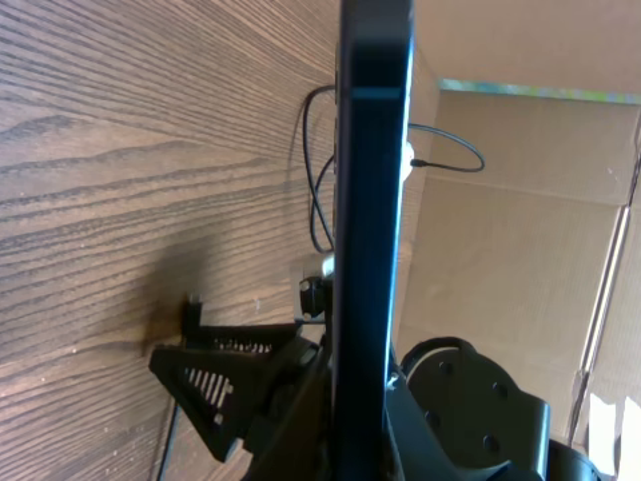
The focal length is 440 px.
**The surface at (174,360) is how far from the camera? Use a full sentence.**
Relative to the camera, the surface at (174,360) sits at a depth of 274 millimetres.

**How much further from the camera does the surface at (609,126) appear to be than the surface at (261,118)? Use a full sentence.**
The range offset of the surface at (609,126) beyond the surface at (261,118) is 535 millimetres.

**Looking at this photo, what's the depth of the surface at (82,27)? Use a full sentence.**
Seen from the camera, the surface at (82,27) lies at a depth of 209 millimetres.

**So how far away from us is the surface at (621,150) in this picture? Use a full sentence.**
The camera is separated from the surface at (621,150) by 889 millimetres.

